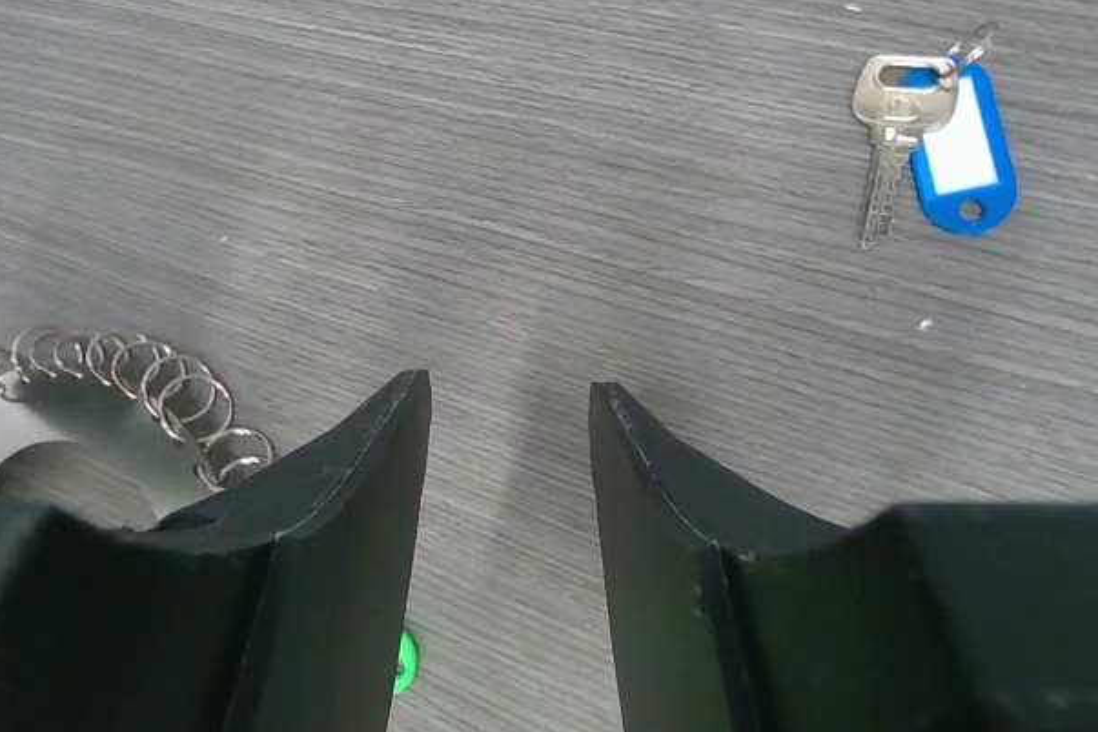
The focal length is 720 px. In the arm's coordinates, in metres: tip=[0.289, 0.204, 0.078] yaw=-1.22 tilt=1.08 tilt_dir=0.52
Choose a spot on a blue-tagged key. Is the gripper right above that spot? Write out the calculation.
Blue-tagged key: at (962, 162)
Where the gripper would land: (569, 410)
Offset right in the image ~ 0.105 m
Offset up in the image ~ 0.063 m
Image right, in the arm's axes = (cos(yaw), sin(yaw)) = (cos(-1.22), sin(-1.22)) = (0.344, -0.939)
Image up, in the arm's axes = (-sin(yaw), cos(yaw)) = (0.939, 0.344)
Move = offset right * image right + offset up * image up = 0.105 * (0.344, -0.939) + 0.063 * (0.939, 0.344) = (0.095, -0.077) m
New position = tip + move = (0.289, 0.204) + (0.095, -0.077) = (0.384, 0.127) m
Length of the move = sqrt(0.095**2 + (-0.077)**2) = 0.122 m
Lined up (within 0.02 m)? 0.122 >= 0.02, so no
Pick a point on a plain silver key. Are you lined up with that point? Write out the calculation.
Plain silver key: at (898, 113)
Where the gripper would land: (569, 410)
Offset right in the image ~ 0.091 m
Offset up in the image ~ 0.078 m
Image right, in the arm's axes = (cos(yaw), sin(yaw)) = (cos(-1.22), sin(-1.22)) = (0.344, -0.939)
Image up, in the arm's axes = (-sin(yaw), cos(yaw)) = (0.939, 0.344)
Move = offset right * image right + offset up * image up = 0.091 * (0.344, -0.939) + 0.078 * (0.939, 0.344) = (0.105, -0.059) m
New position = tip + move = (0.289, 0.204) + (0.105, -0.059) = (0.394, 0.145) m
Length of the move = sqrt(0.105**2 + (-0.059)**2) = 0.120 m
Lined up (within 0.02 m)? 0.120 >= 0.02, so no
